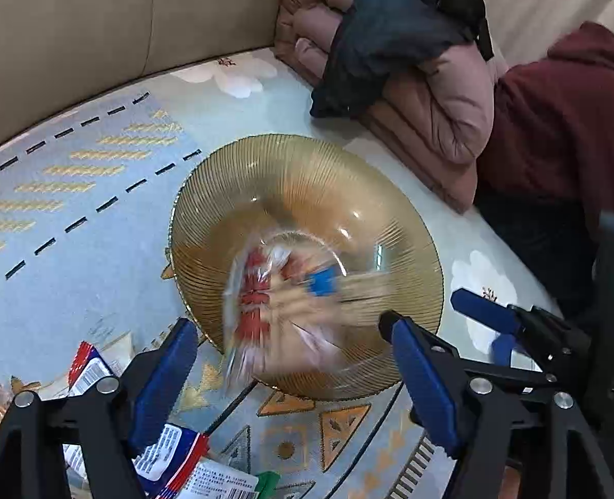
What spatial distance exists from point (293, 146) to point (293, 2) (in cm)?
37.9

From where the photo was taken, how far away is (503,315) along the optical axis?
192mm

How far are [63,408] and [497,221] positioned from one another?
0.72 meters

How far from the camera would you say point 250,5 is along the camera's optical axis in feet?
1.41

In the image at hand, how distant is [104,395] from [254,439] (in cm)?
21.8

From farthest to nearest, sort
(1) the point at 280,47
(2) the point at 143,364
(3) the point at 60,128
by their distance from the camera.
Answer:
(1) the point at 280,47 → (3) the point at 60,128 → (2) the point at 143,364

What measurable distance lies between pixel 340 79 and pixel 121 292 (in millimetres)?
373

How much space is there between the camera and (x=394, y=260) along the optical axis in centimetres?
35.1

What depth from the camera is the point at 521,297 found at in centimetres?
52.5

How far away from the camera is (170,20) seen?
331 mm

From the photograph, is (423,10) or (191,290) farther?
(423,10)

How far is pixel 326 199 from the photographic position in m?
0.37

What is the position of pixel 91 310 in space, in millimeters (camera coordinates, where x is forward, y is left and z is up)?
(230, 191, -55)

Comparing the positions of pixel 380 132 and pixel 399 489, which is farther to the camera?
pixel 380 132

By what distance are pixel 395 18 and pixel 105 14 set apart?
1.270 ft

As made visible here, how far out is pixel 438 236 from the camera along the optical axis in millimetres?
490

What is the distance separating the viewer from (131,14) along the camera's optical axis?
270mm

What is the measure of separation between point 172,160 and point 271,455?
333mm

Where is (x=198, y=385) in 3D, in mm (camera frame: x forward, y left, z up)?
(246, 94, -119)

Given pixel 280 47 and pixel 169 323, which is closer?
pixel 169 323

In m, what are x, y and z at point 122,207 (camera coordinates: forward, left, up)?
(0.287, 0.192, 0.043)

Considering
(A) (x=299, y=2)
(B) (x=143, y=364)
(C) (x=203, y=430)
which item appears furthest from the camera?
(A) (x=299, y=2)

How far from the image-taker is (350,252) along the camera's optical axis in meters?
0.35
